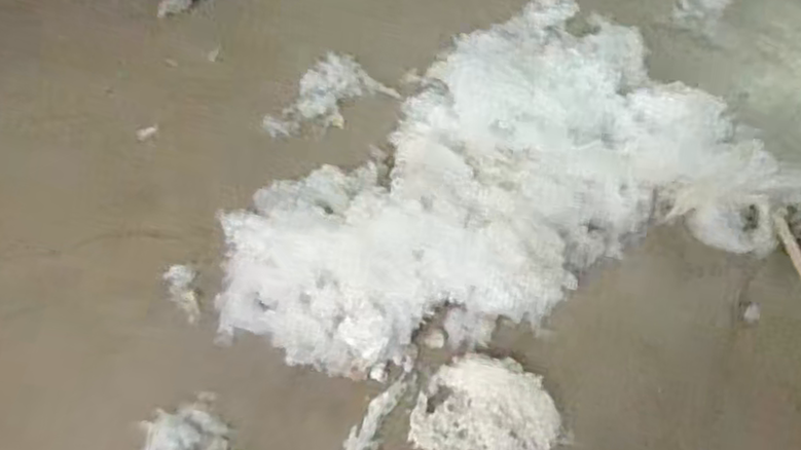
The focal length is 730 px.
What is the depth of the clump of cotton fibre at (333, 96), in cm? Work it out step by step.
Opposite edges: (263, 125), (370, 74)
True size ≈ 28.3 cm
Size in the image = √((370 − 263)² + (125 − 74)²) = 119 px
Distance = focal length × true size / size in the image = 730 × 28.3 / 119 = 173.6 cm
